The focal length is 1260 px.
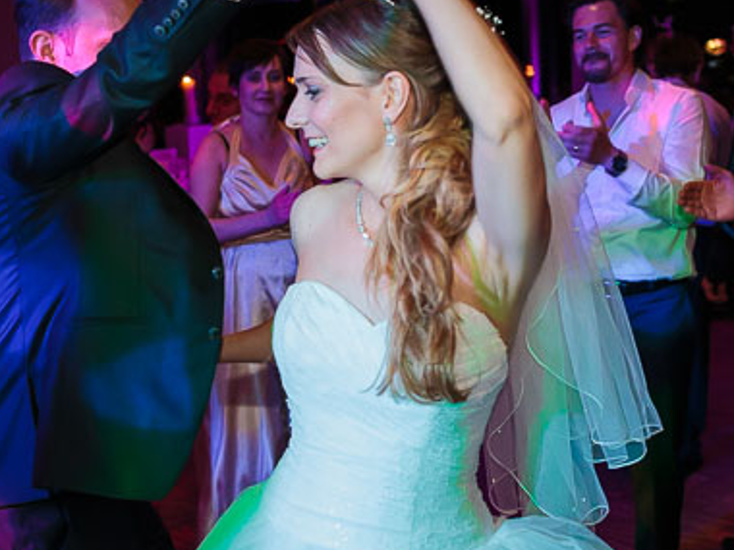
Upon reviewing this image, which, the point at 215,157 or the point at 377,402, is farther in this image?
the point at 215,157

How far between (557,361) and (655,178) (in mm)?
1545

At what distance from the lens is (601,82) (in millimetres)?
3625

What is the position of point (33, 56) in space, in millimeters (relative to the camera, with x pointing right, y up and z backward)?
(-586, 387, -2252)

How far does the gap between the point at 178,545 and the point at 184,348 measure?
233 centimetres

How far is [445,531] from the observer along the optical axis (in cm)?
178

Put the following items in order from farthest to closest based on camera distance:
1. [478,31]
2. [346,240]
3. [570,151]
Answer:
[570,151] → [346,240] → [478,31]

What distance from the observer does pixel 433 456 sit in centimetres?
177

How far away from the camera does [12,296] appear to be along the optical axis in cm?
207

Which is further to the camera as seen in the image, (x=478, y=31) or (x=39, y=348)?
(x=39, y=348)

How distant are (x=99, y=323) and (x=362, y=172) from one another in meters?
0.52

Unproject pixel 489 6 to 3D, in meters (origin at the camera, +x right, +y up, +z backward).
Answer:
(1.26, 2.76, -12.76)

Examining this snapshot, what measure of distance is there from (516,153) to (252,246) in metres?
2.43

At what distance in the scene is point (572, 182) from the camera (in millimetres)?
2046

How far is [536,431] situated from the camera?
80.7 inches

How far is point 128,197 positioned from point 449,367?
0.68 meters

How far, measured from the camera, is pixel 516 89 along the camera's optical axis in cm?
164

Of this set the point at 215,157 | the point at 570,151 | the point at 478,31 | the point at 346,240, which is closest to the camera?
the point at 478,31

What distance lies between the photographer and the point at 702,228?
580 cm

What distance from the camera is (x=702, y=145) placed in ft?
11.5

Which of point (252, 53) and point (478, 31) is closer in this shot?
point (478, 31)

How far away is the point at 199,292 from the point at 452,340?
563mm

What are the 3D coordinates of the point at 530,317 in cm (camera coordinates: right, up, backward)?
(25, -7, -194)
